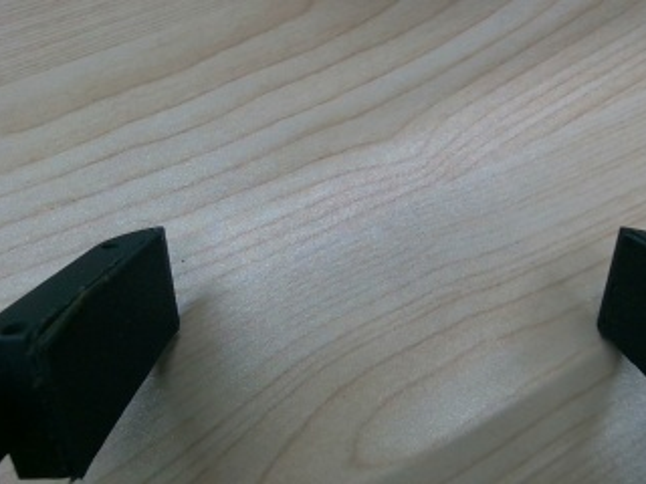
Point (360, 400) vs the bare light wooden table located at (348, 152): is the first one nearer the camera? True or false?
true
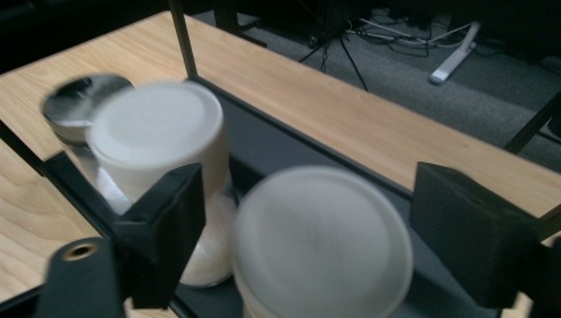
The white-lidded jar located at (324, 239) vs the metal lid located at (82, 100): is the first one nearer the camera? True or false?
true
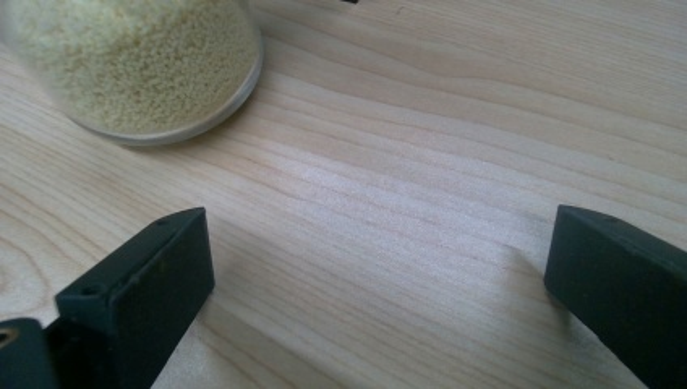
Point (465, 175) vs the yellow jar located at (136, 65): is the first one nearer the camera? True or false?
false
